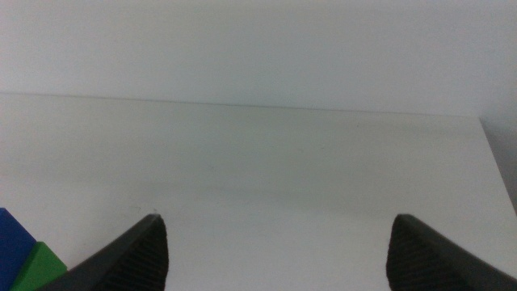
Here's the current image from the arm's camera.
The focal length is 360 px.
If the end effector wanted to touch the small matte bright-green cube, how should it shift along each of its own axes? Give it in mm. 195 to the left, 140 down, 164 forward
